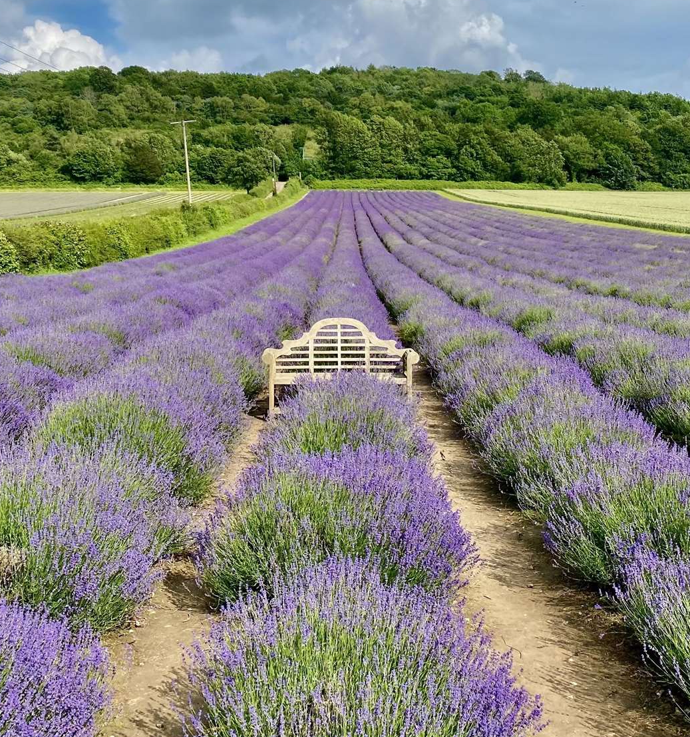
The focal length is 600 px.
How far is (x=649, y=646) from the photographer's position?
2.28 meters

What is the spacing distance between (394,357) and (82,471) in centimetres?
350

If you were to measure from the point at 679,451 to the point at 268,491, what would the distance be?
279 cm

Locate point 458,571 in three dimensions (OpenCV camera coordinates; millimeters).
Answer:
(499, 897, 2663)

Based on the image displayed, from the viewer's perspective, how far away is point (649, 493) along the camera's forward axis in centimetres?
294

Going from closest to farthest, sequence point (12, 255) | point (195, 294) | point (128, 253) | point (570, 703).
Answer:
point (570, 703)
point (195, 294)
point (12, 255)
point (128, 253)

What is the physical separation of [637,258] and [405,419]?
1378 cm

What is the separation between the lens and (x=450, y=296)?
10984mm

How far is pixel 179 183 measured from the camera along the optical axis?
62.5 meters

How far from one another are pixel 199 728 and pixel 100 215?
35832 mm

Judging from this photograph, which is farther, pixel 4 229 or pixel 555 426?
pixel 4 229

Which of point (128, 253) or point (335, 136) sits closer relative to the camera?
point (128, 253)

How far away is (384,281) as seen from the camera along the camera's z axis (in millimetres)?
12048

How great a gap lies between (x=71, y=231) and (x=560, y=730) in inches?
692

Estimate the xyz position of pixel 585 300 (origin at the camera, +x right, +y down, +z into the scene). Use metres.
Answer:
(3.66, -1.04, 9.14)

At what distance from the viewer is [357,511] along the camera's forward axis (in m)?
2.67

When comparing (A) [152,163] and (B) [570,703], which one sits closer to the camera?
(B) [570,703]

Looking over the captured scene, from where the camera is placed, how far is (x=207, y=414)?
4.39 metres

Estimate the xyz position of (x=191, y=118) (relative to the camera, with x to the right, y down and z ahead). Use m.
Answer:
(-19.63, -32.12, 76.53)

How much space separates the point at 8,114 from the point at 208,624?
73.1 m

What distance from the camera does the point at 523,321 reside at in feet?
27.5

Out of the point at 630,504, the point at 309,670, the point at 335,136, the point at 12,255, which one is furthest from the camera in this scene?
the point at 335,136

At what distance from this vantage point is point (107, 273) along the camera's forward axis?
12545 millimetres
